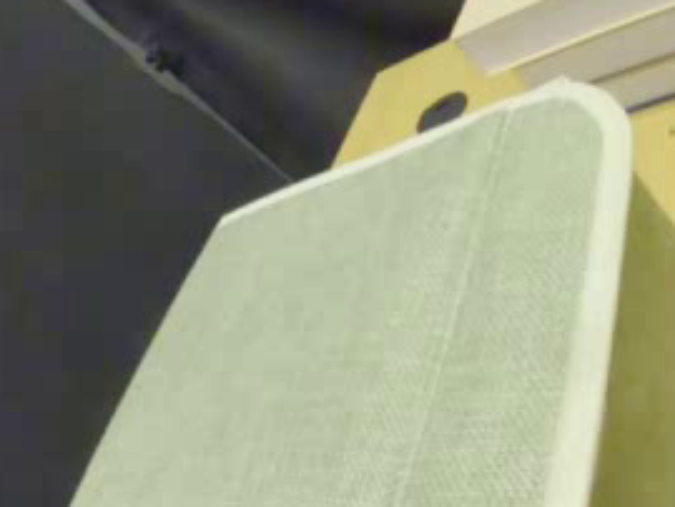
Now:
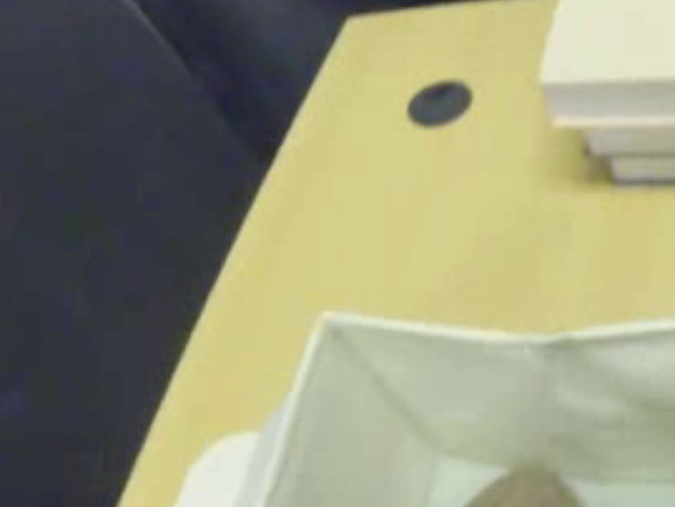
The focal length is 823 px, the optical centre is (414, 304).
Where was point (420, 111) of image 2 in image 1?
[426, 122]
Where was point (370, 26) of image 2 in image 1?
[393, 72]
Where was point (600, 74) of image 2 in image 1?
[504, 12]
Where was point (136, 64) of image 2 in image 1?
[223, 155]
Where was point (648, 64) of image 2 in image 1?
out of view
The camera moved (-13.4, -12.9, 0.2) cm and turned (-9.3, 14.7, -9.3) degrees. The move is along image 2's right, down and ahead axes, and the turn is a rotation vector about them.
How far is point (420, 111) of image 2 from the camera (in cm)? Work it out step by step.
Same point in image 1: (426, 122)
Lens distortion: too large to triangulate
Depth ≈ 69.0 cm
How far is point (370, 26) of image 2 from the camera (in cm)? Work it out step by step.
Same point in image 1: (393, 72)
Lens distortion: too large to triangulate
Depth ≈ 81.0 cm
